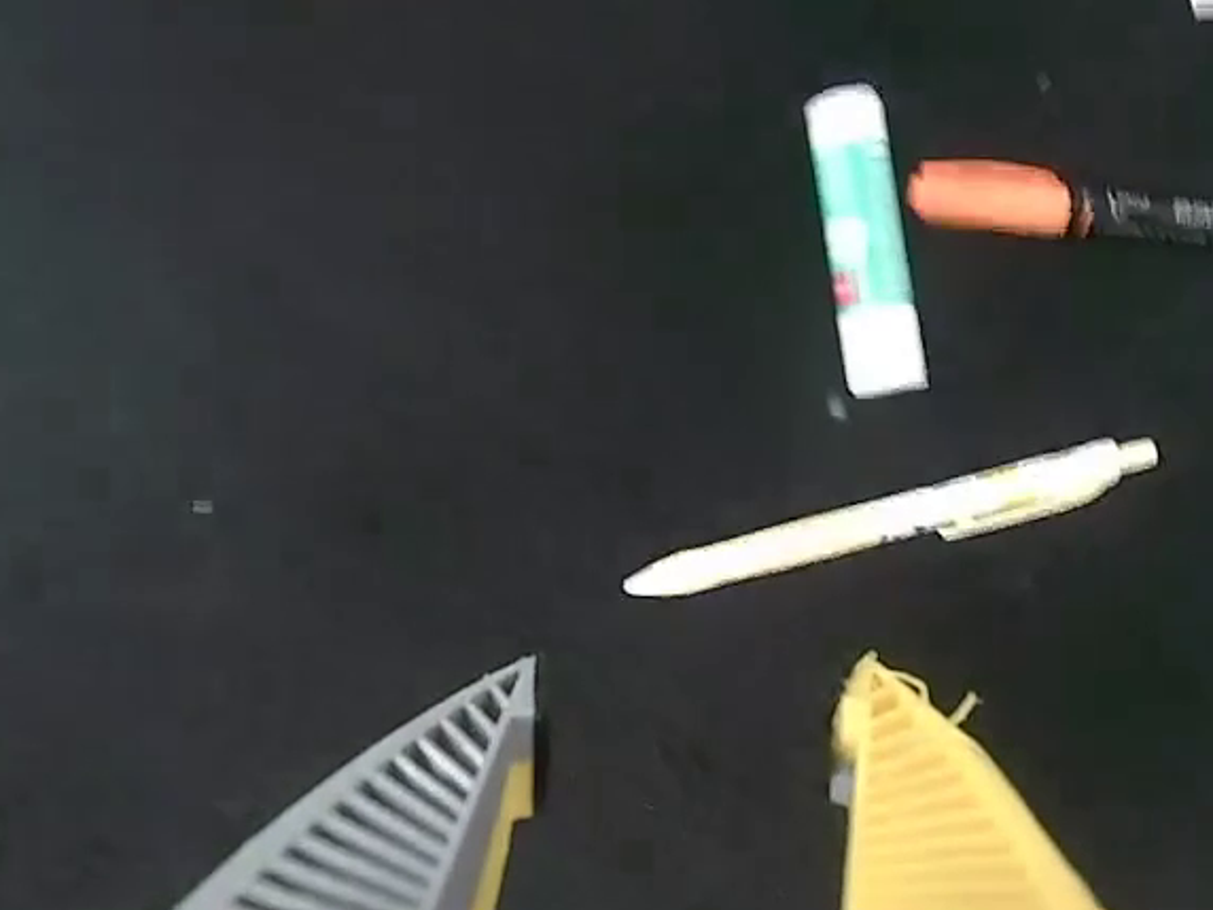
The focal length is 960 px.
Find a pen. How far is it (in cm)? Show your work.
Pixel: (895, 520)
Opposite edges: (630, 595), (1159, 455)
Size in pixels = √((1159 − 630)² + (595 − 455)²) = 547 px
Physical size ≈ 14.9 cm
Distance = focal length × physical size ÷ size in pixels = 960 × 14.9 ÷ 547 = 26.1 cm
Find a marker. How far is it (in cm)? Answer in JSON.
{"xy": [1065, 206], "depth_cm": 26.1}
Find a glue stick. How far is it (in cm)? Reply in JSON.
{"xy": [866, 240], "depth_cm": 26.5}
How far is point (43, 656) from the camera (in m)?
0.292
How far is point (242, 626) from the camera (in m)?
0.286
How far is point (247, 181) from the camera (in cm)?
28.2
